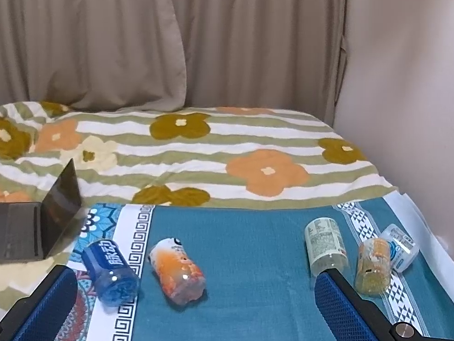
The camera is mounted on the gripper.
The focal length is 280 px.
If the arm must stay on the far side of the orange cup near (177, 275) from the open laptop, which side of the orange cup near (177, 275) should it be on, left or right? right
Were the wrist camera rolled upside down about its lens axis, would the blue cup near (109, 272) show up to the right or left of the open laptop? left
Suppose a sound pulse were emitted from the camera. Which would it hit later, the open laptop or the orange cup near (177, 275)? the open laptop
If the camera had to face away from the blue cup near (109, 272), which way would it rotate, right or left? right
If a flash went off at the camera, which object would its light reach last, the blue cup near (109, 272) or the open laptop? the open laptop
